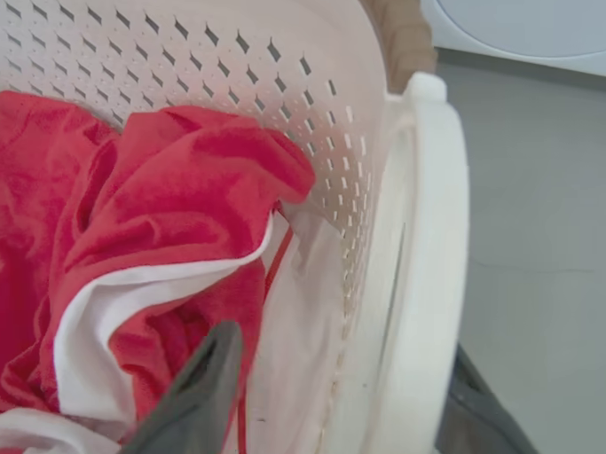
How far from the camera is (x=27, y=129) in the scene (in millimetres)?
226

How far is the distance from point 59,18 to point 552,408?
327 millimetres

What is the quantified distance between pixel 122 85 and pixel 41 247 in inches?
3.33

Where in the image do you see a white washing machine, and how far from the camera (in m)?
(594,0), 0.250 m

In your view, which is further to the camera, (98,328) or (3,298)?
(3,298)

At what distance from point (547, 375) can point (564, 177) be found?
0.447ft

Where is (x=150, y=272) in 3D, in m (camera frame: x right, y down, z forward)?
(-0.049, 0.015, 0.141)

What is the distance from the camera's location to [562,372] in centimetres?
25.6

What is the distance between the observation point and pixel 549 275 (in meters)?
0.278

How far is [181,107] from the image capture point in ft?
0.665

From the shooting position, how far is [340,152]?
169 mm

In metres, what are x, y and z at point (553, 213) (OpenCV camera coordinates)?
(0.170, -0.010, 0.292)

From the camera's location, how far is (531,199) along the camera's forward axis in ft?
0.975

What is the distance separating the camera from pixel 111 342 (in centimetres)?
13.7

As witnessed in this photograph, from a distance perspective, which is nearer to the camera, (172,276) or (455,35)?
(172,276)

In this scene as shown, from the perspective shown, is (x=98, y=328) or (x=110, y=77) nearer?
(x=98, y=328)

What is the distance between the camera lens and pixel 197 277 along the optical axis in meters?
0.146

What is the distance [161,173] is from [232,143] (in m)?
0.029
